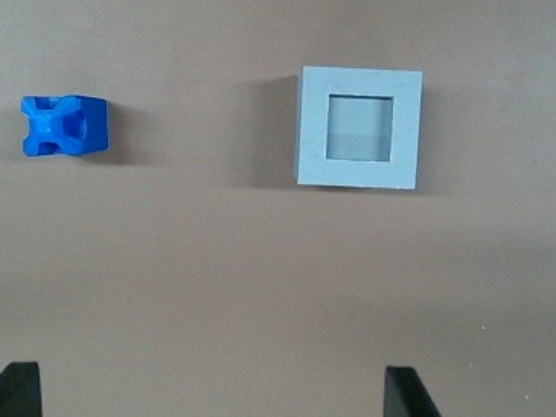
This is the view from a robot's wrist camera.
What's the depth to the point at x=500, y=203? 0.538 meters.
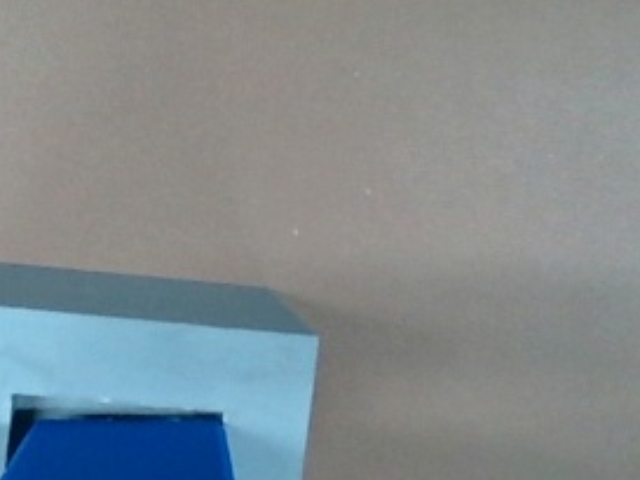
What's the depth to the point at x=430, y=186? 0.298 meters.
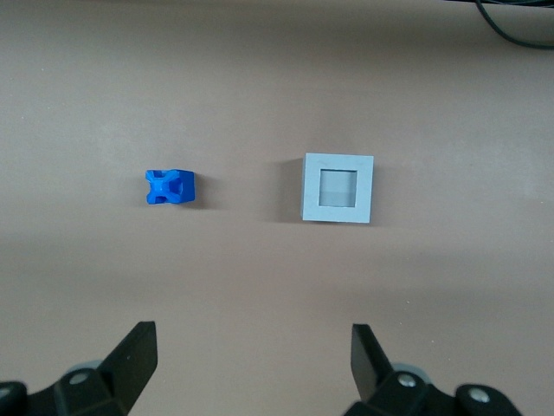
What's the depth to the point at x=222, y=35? 0.506 meters.
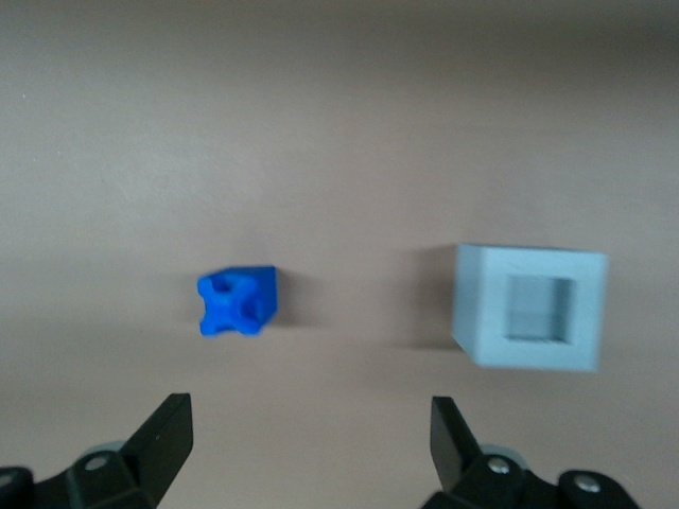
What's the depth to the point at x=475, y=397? 0.394 meters.
